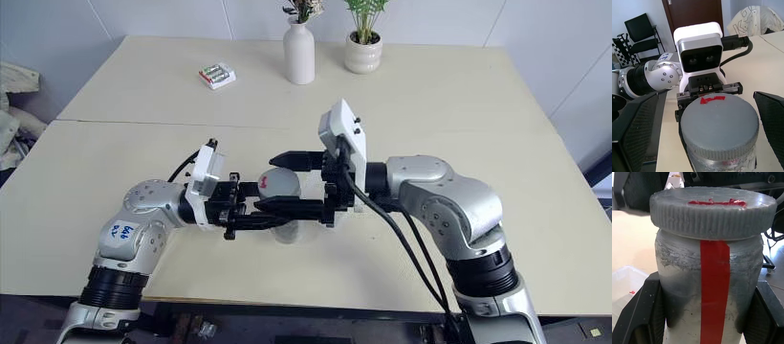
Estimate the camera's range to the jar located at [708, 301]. The range from the camera to the jar located at [708, 301] is 2.5 inches.
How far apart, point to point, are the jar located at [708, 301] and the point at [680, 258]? The Euclidean distance from the jar located at [708, 301] to the point at [680, 258] measures 0.8 inches.
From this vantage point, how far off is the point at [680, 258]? In camera coordinates, the point at [680, 258] has a depth of 2.3 inches.
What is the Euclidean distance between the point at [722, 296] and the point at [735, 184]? The straight-line distance between the point at [722, 296] and the point at [735, 184] is 3.5 inches.
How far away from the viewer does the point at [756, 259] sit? From where the picture was taken, the point at [756, 259] is about 2.5 inches away.
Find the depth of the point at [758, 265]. From the lens, the point at [758, 265] is about 2.5 inches away.
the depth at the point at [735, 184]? The point at [735, 184] sits 4.7 inches from the camera.
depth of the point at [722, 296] Along the camera's viewing axis, the point at [722, 296] is 2.4 inches out.
